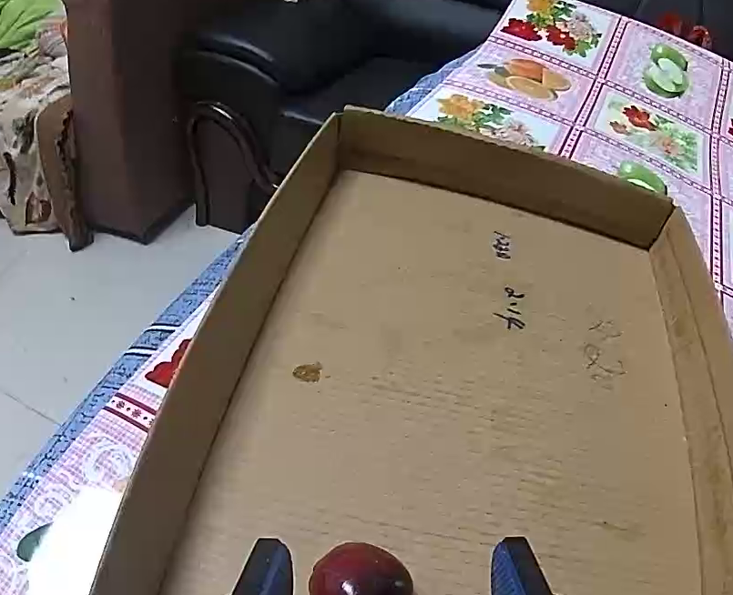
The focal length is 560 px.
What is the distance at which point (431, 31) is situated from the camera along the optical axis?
4.570 ft

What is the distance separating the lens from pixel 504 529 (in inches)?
6.89

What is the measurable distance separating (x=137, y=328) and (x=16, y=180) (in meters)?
0.665

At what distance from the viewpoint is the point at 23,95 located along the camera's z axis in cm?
135.3

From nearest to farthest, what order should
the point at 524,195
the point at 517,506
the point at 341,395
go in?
the point at 517,506
the point at 341,395
the point at 524,195

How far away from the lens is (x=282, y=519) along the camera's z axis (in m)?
0.171

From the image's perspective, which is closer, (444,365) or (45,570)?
(45,570)

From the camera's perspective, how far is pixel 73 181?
4.436 feet

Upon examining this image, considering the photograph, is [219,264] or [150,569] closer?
[150,569]

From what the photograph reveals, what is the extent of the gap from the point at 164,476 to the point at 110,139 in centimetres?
129.9

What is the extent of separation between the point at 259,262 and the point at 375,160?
0.122m

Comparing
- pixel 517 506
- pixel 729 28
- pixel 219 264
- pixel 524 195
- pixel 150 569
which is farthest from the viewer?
pixel 729 28

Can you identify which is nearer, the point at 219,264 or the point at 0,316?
the point at 219,264

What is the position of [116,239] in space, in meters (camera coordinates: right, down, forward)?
(-0.712, -0.189, 1.497)

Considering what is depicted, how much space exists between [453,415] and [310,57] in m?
1.219

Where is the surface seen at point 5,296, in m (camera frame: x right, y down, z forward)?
(-1.011, -0.052, 1.347)

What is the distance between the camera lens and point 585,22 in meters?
0.514

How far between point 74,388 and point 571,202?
1.175m

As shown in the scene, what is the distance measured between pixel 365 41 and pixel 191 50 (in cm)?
46.7

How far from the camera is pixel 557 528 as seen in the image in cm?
17.7

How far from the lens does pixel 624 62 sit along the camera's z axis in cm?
49.2

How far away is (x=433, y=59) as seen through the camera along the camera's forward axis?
1425 mm

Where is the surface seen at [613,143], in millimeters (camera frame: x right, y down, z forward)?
(190, -129, 403)
